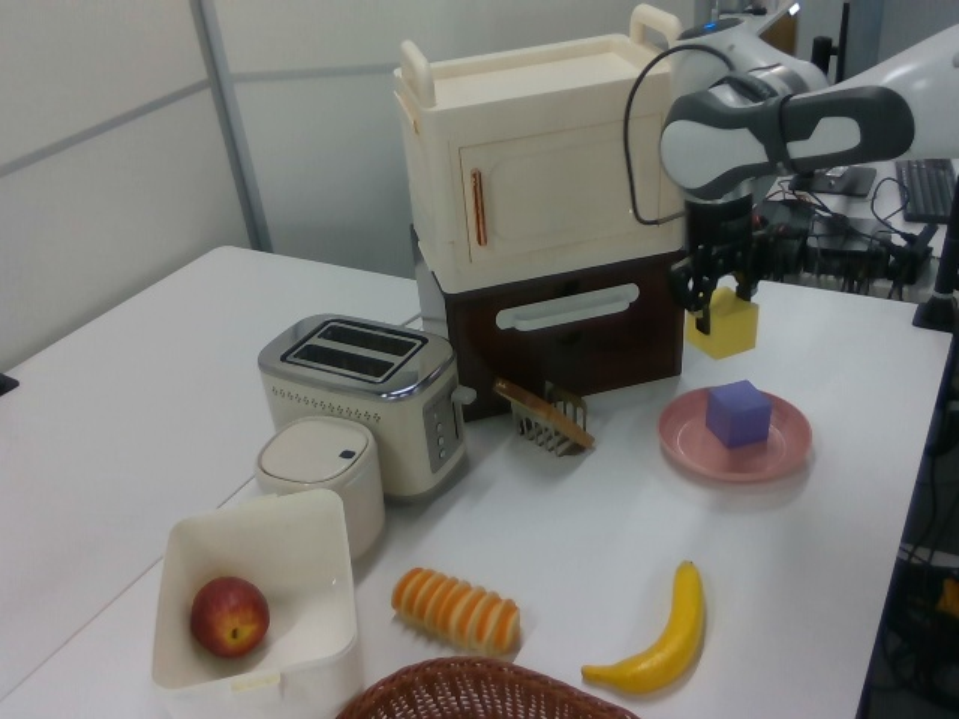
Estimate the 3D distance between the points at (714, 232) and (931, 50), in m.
0.354
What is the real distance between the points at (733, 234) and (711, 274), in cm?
6.0
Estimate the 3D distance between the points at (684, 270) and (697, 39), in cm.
25.6
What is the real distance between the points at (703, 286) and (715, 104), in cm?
28.6
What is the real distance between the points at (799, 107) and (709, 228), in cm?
27.6
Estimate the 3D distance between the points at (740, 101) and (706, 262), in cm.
25.3
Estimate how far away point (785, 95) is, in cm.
85.7
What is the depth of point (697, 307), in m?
1.089
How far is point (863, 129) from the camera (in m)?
0.716
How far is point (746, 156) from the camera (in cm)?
81.0
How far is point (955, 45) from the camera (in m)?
0.677
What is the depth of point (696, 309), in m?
1.092
